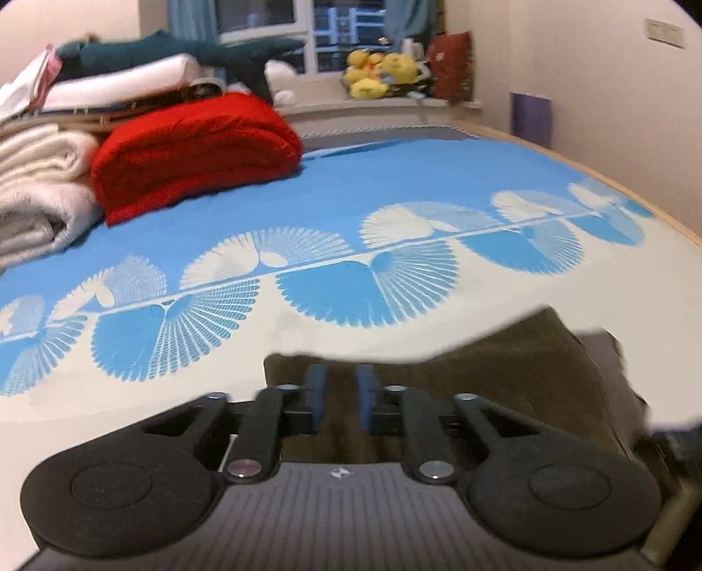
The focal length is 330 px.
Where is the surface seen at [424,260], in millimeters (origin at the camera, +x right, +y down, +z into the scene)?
(120, -50, 469)

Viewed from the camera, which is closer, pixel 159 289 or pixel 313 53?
pixel 159 289

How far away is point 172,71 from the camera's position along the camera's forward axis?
1.990 ft

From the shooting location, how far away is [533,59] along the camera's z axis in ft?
3.38

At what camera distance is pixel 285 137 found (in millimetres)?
755

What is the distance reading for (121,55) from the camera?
1.974ft

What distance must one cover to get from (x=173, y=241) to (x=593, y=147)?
1.50 meters

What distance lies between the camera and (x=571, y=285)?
39.8 cm

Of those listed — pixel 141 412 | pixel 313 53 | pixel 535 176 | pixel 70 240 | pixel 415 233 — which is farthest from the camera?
pixel 313 53

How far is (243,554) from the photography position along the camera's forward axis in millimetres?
37

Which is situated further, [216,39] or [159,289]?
[216,39]

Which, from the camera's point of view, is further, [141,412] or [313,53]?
[313,53]

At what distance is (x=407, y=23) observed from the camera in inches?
53.83

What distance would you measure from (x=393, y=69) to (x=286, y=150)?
853mm

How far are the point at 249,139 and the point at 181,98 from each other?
0.834 ft

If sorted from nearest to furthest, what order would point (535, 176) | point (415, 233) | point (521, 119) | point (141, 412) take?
point (141, 412)
point (415, 233)
point (535, 176)
point (521, 119)

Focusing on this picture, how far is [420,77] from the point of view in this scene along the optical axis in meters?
1.26

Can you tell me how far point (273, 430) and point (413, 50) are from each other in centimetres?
198.3

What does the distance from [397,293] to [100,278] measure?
53.6 centimetres

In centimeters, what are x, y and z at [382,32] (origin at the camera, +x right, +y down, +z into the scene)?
(25.8, -173.3, 164.2)

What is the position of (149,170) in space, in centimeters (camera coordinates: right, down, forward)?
(-47.4, -30.3, 65.7)

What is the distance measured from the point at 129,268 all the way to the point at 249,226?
24.7cm

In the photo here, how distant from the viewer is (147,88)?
612 mm
